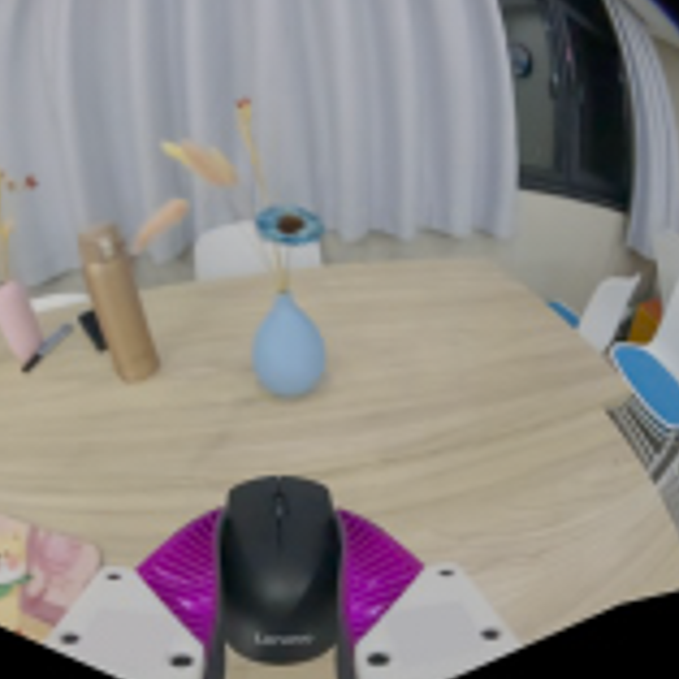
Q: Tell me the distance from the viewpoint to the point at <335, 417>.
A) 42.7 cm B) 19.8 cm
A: A)
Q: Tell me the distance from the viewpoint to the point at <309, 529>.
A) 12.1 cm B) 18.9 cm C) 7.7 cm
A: A)
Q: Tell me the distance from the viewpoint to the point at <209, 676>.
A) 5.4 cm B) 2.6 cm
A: A)
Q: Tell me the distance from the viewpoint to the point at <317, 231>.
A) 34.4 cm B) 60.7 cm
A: A)
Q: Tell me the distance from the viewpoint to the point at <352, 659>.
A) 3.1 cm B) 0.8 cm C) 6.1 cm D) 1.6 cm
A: C)
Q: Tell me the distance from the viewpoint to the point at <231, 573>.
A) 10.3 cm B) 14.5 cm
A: A)
